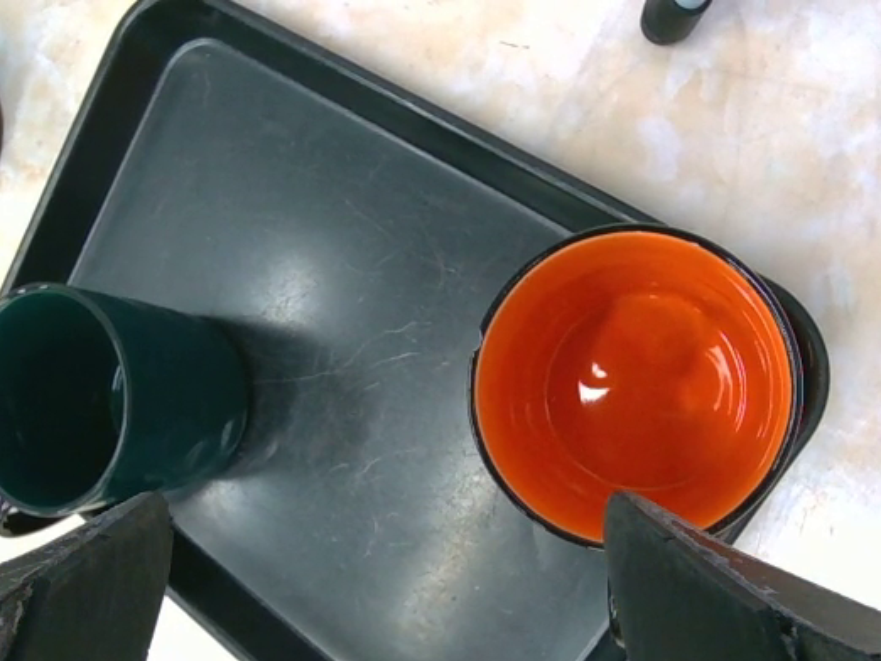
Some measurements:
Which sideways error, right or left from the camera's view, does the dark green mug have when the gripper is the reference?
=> left
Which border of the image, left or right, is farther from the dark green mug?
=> right
